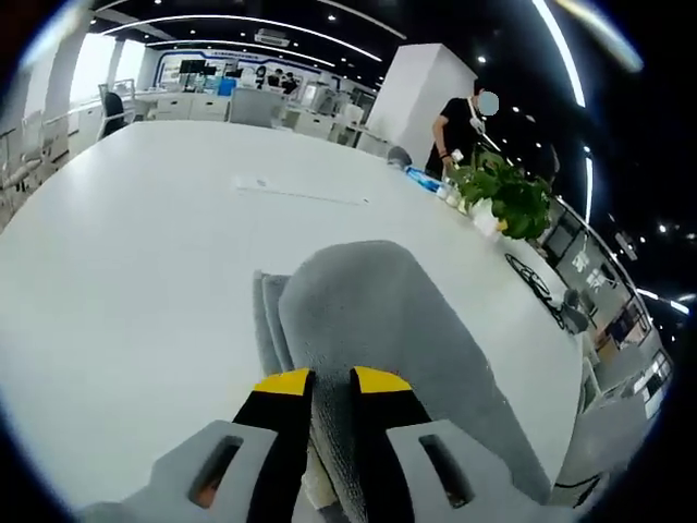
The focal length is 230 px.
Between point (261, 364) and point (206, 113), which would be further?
point (206, 113)

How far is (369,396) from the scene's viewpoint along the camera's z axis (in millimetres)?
84

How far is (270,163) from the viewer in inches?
17.22

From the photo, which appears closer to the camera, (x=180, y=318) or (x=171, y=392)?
(x=171, y=392)

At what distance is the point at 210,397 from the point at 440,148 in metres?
1.790

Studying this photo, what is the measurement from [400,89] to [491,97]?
8.661 feet

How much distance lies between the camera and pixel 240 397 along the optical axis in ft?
0.385

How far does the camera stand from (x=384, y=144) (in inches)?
126.71

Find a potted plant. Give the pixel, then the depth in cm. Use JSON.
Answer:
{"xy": [510, 196], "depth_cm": 57.6}

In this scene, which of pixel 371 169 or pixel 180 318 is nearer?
pixel 180 318

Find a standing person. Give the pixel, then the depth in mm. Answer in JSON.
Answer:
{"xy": [457, 125], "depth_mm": 1341}

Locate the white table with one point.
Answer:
(131, 262)

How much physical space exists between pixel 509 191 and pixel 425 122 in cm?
329.5

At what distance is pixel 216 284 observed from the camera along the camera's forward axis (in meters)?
0.174

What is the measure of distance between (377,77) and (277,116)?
4.346 m

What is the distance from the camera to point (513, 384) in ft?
0.672

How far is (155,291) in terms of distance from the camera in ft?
0.464

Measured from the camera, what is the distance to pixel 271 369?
0.461 feet

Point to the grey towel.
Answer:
(381, 316)

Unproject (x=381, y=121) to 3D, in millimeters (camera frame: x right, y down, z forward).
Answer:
(684, -2533, 3442)

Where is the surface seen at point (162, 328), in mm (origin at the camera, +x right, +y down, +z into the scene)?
(-129, 45, 124)
